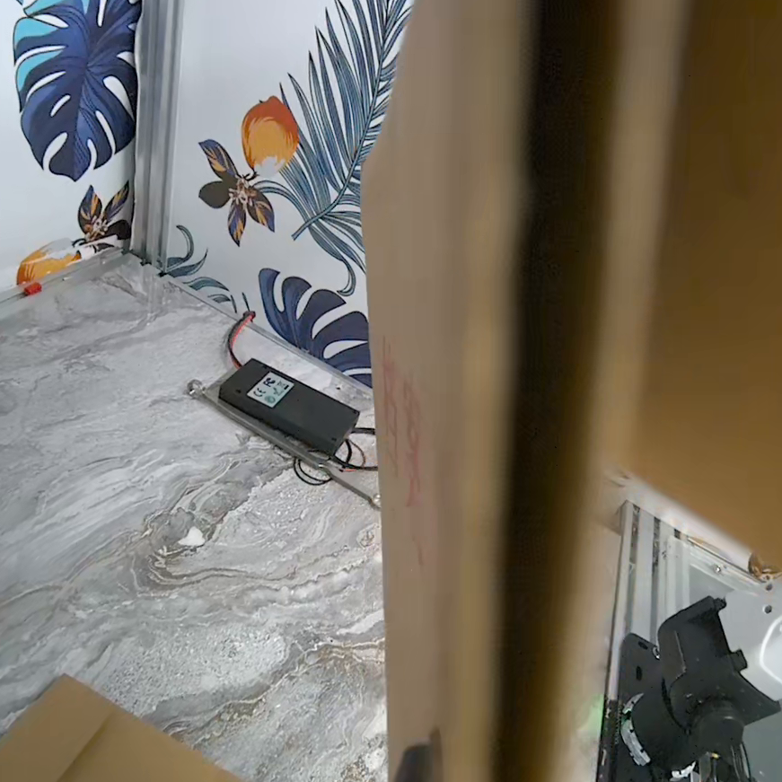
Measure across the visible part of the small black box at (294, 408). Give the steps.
Actual size ≈ 14.0 cm
Edge pixels: (230, 376), (347, 435)
Size in the image = √((347 − 230)² + (435 − 376)²) = 131 px
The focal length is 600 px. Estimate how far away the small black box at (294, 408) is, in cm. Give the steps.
Depth = focal length × actual size / size in the image = 600 × 14.0 / 131 = 64.1 cm
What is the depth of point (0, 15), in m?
0.539
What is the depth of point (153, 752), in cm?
40.2
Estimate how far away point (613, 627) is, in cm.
63.8
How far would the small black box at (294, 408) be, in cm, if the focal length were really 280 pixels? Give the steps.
Depth = focal length × actual size / size in the image = 280 × 14.0 / 131 = 29.9 cm
